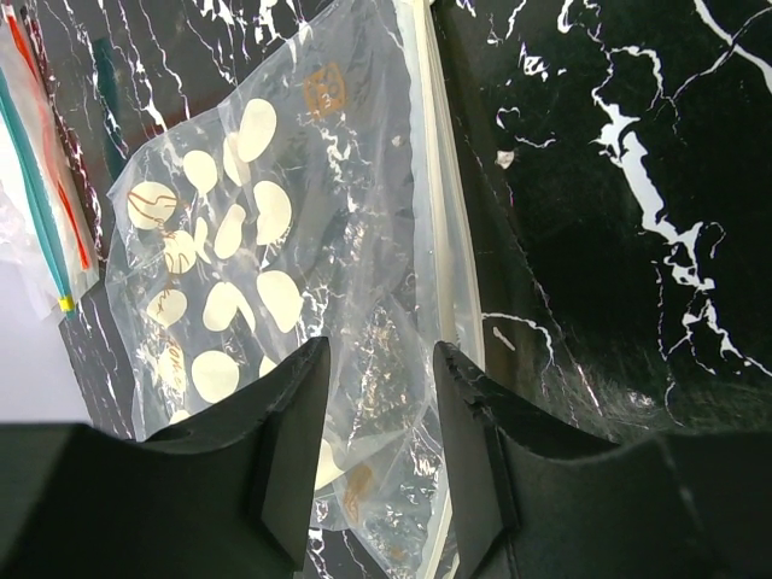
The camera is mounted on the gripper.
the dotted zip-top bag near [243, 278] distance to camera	9.9 inches
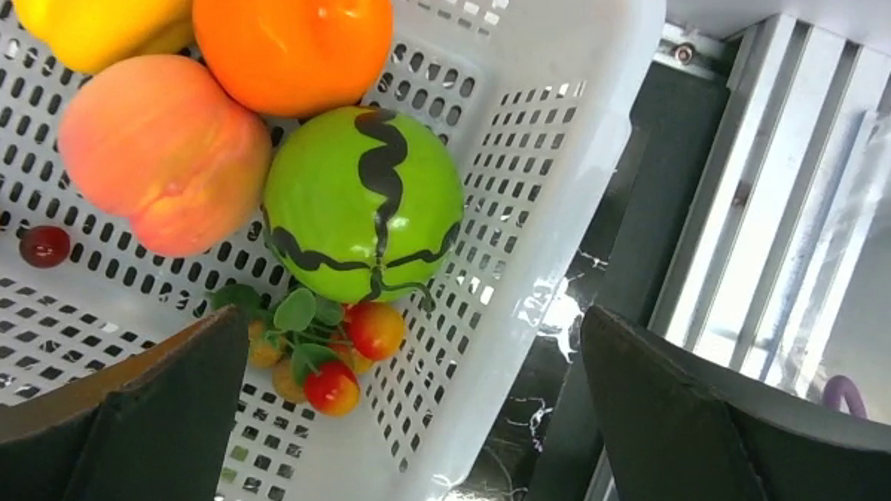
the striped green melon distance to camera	8.2 inches
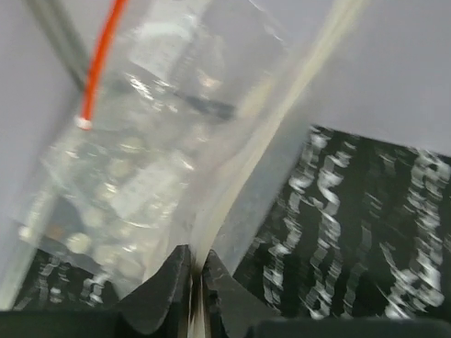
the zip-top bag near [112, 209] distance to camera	19.4 inches
